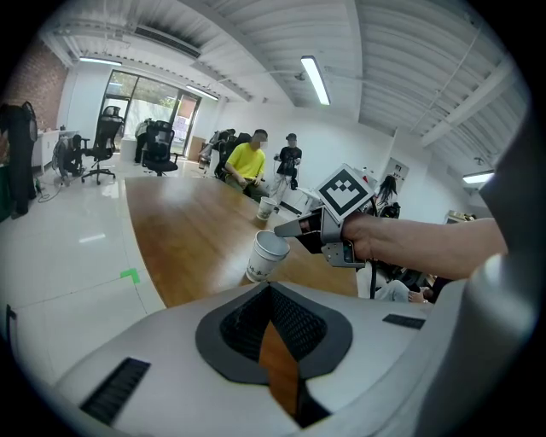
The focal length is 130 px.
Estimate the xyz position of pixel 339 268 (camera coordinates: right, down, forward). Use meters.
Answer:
(0.274, 0.209, 0.447)

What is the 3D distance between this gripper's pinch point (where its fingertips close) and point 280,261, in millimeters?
139

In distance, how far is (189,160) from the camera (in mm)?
4395

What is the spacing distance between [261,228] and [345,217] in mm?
366

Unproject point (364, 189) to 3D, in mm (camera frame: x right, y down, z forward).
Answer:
(129, -35, 151)

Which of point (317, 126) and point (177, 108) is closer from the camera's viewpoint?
point (317, 126)

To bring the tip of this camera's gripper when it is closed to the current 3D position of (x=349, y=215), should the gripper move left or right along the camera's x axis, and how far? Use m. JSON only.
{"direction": "right", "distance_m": 0.112}

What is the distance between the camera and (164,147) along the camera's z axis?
165.2 cm

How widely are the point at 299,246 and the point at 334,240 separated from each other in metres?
0.325

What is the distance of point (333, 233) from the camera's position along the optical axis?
0.577 ft

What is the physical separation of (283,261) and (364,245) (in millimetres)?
251

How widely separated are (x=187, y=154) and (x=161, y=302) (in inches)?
224.71

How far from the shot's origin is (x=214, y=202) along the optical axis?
0.545 metres

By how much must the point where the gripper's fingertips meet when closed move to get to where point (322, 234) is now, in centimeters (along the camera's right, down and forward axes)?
(7.1, -2.5, 7.5)

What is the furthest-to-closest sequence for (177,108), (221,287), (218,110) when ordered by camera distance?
(218,110)
(177,108)
(221,287)

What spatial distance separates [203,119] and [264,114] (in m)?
2.527

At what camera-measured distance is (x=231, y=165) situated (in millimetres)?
1544

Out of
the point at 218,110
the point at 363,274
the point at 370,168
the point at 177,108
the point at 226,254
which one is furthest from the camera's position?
the point at 218,110

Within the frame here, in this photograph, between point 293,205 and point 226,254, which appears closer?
point 226,254

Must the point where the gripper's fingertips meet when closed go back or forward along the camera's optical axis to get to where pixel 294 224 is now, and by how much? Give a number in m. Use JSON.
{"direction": "forward", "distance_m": 0.123}

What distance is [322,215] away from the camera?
18.5 cm

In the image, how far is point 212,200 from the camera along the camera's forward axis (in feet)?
1.837

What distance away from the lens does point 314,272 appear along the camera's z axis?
0.377 meters

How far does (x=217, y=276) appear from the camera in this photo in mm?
248

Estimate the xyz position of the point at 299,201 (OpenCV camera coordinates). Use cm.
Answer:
(78.5, -37.3, 330.9)

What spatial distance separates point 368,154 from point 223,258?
11.264 feet
